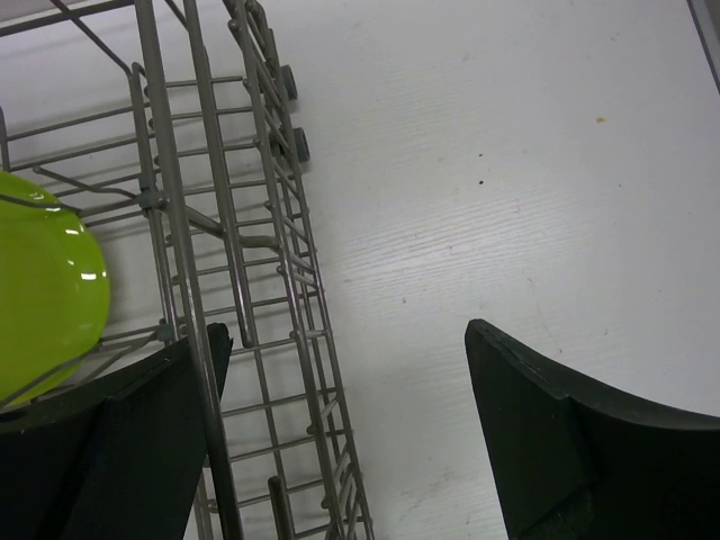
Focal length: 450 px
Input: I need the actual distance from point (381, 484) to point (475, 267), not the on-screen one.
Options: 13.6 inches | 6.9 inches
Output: 6.9 inches
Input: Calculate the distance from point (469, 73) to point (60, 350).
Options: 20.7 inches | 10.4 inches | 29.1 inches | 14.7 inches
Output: 14.7 inches
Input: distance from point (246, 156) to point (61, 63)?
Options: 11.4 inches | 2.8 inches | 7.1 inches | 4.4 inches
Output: 7.1 inches
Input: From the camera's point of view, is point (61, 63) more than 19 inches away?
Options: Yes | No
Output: No
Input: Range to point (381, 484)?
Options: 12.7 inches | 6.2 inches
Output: 12.7 inches
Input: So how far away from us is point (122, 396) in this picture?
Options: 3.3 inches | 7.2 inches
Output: 3.3 inches
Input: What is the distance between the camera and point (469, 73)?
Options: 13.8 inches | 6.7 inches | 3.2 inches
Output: 13.8 inches
